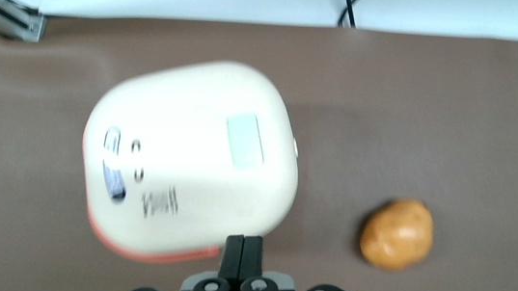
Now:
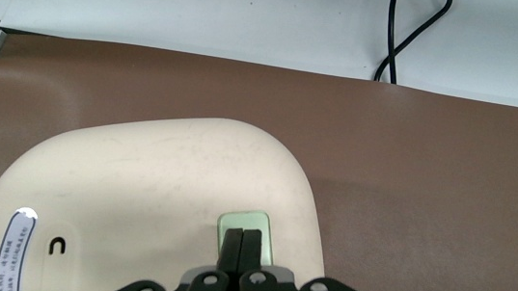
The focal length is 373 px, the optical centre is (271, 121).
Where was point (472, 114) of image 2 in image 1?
[415, 44]
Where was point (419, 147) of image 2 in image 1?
[374, 74]
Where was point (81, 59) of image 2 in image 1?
[108, 33]
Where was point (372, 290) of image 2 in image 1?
[344, 179]
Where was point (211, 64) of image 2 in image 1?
[210, 26]
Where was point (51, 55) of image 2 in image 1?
[85, 32]
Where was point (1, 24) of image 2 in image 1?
[40, 12]
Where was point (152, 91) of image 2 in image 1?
[167, 52]
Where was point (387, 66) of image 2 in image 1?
[346, 13]
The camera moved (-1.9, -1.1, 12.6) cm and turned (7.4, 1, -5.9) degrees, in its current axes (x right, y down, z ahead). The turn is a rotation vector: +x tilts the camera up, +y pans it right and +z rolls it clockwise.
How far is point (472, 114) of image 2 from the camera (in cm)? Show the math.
Match in image 1: (415, 44)
Lens distortion: small
Without the rotation = (415, 44) rotated by (-7.4, -1, 5.9) degrees = (410, 108)
Disparity in x = 410 − 472 = -62 px
Pixels from centre = 410 − 271 = 139 px
Depth = (focal length × move right − pixels from centre × move ahead) / disparity = (373 × (-1.9) − 139 × 12.6) / (-62) = (-708.7 − 1751.4) / (-62) = -2460.1 / (-62) = 39.7 cm
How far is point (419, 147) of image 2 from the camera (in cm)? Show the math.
Match in image 1: (374, 74)
Lens distortion: small
Without the rotation = (374, 74) rotated by (-7.4, -1, 5.9) degrees = (368, 133)
Disparity in x = 368 − 419 = -51 px
Pixels from centre = 368 − 271 = 97 px
Depth = (focal length × move right − pixels from centre × move ahead) / disparity = (373 × (-1.9) − 97 × 12.6) / (-51) = (-708.7 − 1222.2) / (-51) = -1930.9 / (-51) = 37.9 cm
